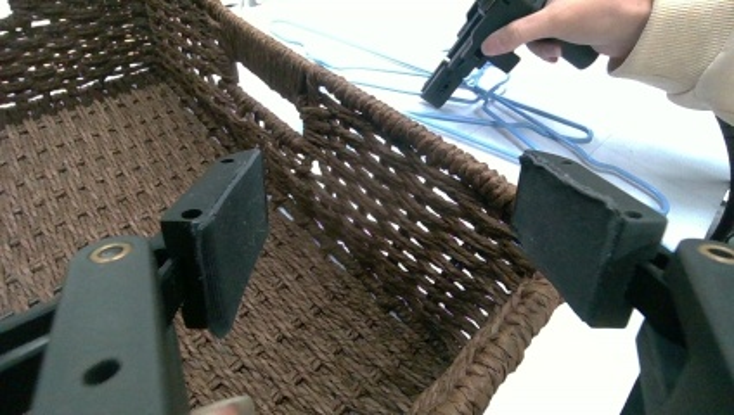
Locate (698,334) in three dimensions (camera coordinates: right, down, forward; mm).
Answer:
(50, 19, 56)

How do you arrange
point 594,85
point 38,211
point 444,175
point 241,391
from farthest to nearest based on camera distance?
point 594,85 → point 38,211 → point 241,391 → point 444,175

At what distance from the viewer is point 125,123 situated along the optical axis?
11.91 inches

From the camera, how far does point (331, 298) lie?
0.725 feet

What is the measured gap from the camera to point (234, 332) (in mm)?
201

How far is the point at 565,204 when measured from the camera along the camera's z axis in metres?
0.09

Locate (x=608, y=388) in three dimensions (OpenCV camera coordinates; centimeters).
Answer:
(13.5, 10.1, 20.5)

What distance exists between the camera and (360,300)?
222 mm

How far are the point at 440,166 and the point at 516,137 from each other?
0.25 m

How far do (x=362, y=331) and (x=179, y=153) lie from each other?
196 mm

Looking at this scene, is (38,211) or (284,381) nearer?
(284,381)

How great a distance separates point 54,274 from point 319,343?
156 millimetres

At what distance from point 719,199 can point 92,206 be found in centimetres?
50.9

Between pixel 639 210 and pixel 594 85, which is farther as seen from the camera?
pixel 594 85

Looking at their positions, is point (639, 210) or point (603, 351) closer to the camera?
point (639, 210)

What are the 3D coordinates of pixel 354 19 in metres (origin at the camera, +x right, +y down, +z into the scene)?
(-0.015, -0.254, 0.507)

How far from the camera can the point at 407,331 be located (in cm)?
21.2

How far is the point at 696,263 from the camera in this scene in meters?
0.07

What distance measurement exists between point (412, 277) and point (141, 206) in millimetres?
188

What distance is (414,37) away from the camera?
48.9 centimetres

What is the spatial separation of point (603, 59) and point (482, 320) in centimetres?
50.3

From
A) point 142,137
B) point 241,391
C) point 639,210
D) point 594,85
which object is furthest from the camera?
point 594,85

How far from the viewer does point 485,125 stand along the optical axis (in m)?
0.37
